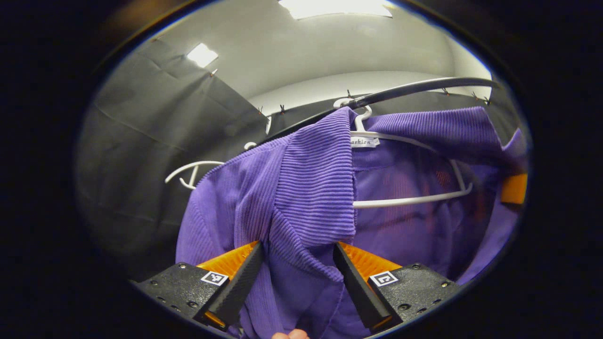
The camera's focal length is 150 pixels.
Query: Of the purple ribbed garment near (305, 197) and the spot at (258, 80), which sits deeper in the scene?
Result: spot at (258, 80)
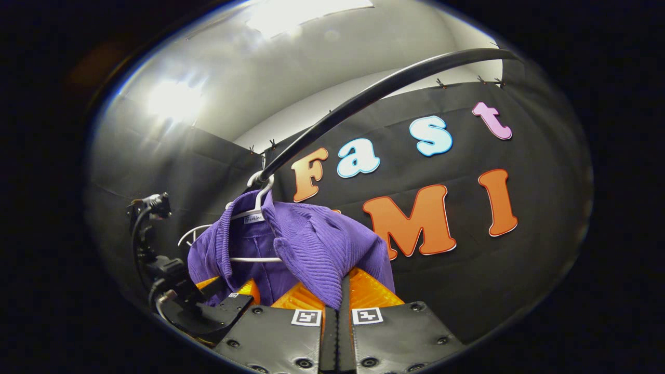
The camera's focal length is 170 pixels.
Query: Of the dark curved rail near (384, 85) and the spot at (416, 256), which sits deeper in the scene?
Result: spot at (416, 256)
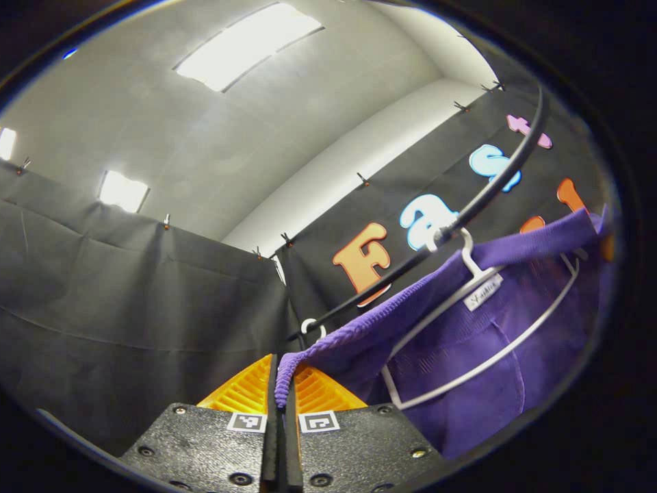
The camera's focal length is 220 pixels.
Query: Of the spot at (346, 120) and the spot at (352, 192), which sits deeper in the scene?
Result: spot at (346, 120)
